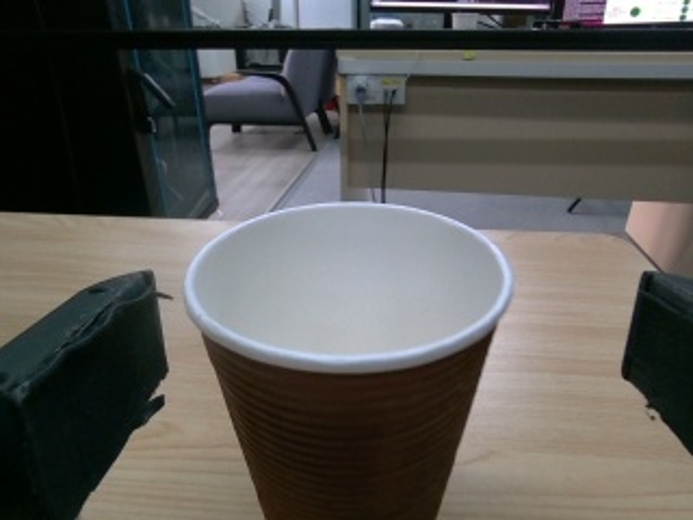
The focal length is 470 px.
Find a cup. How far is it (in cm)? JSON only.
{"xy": [347, 295], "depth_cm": 17.0}
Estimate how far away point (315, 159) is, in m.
3.004
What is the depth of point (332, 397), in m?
0.097
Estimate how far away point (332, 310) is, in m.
0.170
